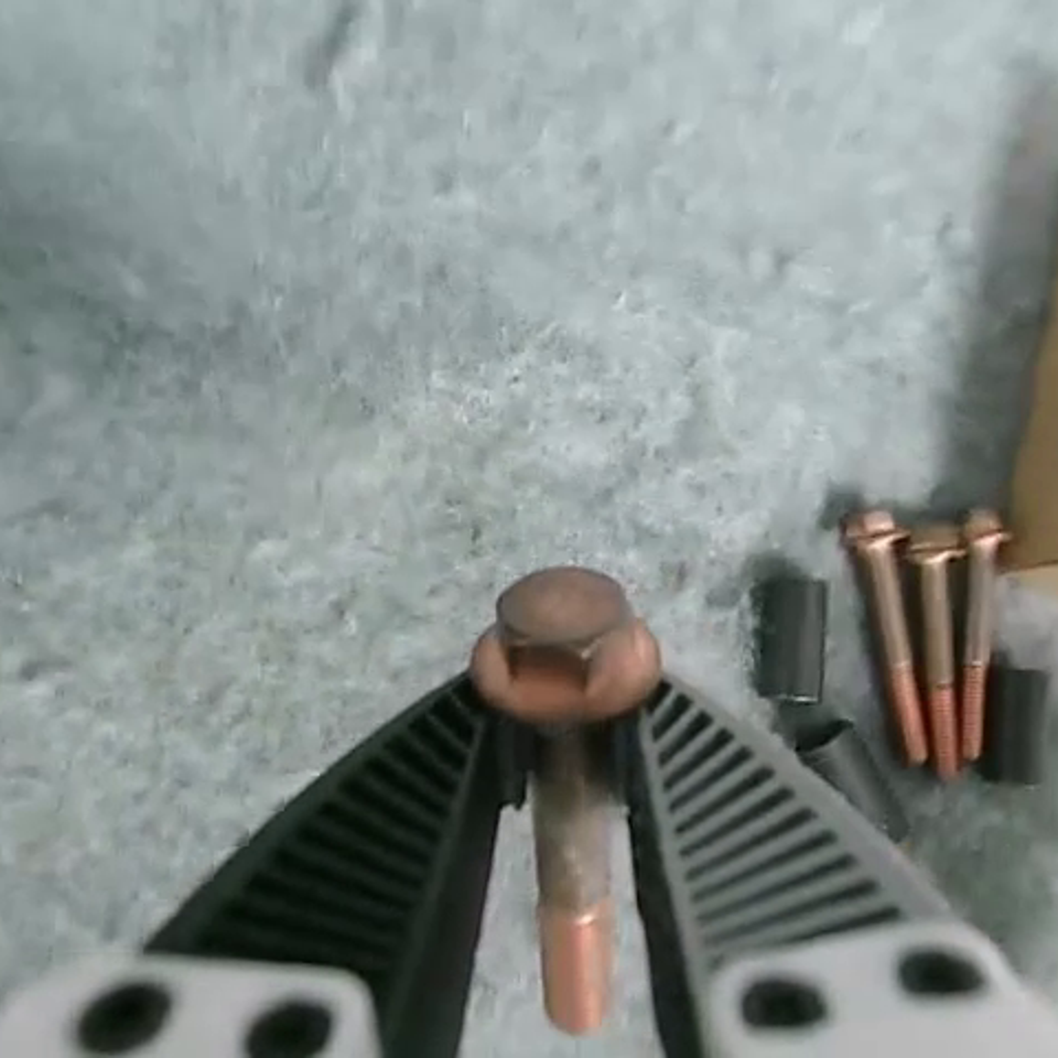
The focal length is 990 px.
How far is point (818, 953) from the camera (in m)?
0.08
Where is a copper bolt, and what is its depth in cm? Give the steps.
Location: (937, 545)
Opposite edges: (935, 527), (935, 770)
Size in pixels = 770 - 527 = 243 px
True size: about 7.3 cm
Depth = focal length * true size / size in pixels = 990 * 7.3 / 243 = 29.7 cm
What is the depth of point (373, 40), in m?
0.30
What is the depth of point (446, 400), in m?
0.28
